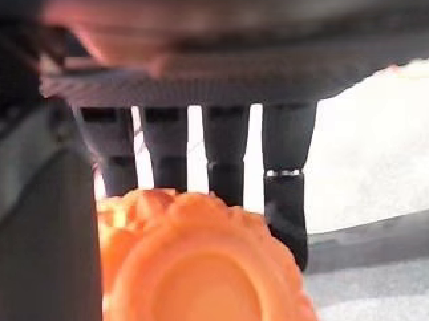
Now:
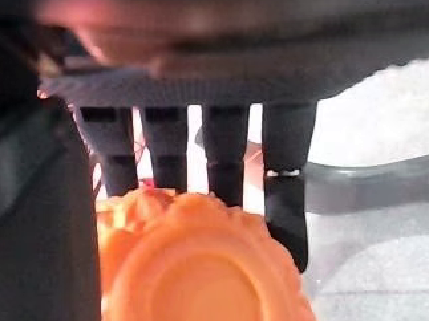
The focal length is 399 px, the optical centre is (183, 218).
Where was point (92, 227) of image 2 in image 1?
on the gripper
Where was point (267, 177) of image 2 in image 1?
on the gripper
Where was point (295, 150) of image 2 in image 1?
on the gripper
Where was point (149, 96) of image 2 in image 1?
on the gripper
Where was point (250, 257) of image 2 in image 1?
moved
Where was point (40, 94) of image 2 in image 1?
on the gripper
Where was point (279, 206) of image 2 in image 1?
moved
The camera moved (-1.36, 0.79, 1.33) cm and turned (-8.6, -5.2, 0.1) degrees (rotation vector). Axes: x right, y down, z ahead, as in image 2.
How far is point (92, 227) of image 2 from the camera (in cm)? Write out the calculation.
Same point in image 1: it moves with the camera, so can't triangulate
Estimated depth ~ 6.8 cm
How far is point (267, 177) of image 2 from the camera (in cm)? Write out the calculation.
Same point in image 1: it moves with the camera, so can't triangulate
Estimated depth ~ 14.0 cm
